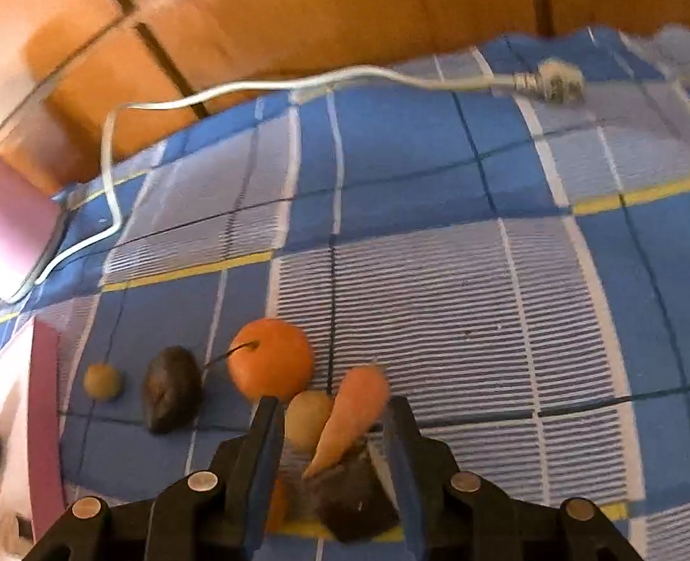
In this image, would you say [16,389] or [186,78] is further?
[186,78]

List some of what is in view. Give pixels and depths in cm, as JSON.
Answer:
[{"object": "orange", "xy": [270, 368], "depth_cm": 16.8}, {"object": "dark chunk", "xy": [357, 508], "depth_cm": 12.0}, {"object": "pale ball", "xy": [307, 419], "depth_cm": 15.6}, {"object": "carrot", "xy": [351, 419], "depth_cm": 14.6}, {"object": "small yellow fruit", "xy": [104, 382], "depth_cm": 20.8}]

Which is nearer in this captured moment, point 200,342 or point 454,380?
point 454,380

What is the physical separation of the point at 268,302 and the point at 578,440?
177 mm

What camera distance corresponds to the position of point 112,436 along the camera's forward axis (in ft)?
0.667

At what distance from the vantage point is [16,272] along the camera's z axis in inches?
13.28

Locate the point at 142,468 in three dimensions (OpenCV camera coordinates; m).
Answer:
(-0.117, 0.107, 0.185)

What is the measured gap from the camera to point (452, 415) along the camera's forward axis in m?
0.156

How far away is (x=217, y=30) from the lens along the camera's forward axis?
0.324 meters

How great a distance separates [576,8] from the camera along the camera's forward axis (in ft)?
0.889

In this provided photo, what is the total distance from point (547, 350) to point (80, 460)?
0.286 meters

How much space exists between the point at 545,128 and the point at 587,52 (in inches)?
7.09

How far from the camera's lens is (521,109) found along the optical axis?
0.209 metres

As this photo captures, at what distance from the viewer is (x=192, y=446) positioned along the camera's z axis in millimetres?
186

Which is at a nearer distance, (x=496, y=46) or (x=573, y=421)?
(x=573, y=421)

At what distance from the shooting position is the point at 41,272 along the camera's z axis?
359mm

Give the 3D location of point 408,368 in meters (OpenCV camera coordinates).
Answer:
(0.030, 0.040, 0.175)

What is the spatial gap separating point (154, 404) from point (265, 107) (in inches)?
10.94
